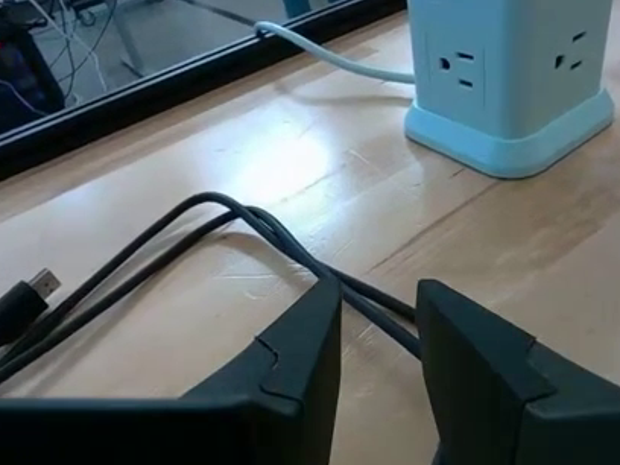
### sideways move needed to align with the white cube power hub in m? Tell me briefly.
0.060 m right.

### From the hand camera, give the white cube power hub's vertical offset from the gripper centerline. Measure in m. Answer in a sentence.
Move 0.050 m up.

